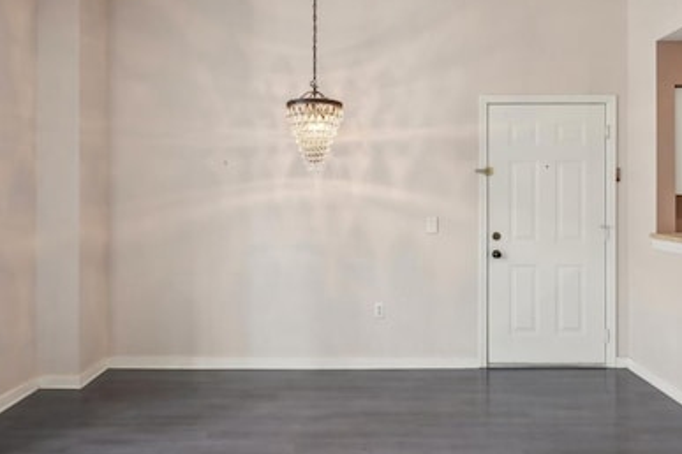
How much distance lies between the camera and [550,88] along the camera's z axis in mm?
3972

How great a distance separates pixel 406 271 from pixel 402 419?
119 centimetres

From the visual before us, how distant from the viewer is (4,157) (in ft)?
11.6

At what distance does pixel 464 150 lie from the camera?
160 inches

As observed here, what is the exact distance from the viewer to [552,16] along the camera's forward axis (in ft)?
12.9

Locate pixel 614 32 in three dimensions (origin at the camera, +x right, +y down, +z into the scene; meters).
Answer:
(2.12, -1.51, 3.91)

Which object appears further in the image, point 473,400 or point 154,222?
point 154,222

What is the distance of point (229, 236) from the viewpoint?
4217 mm

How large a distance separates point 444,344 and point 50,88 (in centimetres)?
346

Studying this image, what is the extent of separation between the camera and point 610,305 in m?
4.08

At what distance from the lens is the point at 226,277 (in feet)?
13.9

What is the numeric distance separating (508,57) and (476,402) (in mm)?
2534

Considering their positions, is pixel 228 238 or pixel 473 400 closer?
pixel 473 400

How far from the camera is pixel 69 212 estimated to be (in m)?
3.88

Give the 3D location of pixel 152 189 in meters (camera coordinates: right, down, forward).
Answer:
(-1.46, -0.31, 4.22)

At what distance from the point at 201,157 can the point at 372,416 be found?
2290 mm

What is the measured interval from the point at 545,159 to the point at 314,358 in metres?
2.37

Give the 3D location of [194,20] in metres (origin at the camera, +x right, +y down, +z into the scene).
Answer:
(-1.14, -1.63, 4.09)

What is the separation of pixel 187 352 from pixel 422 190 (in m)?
2.22

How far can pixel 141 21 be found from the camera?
13.5ft
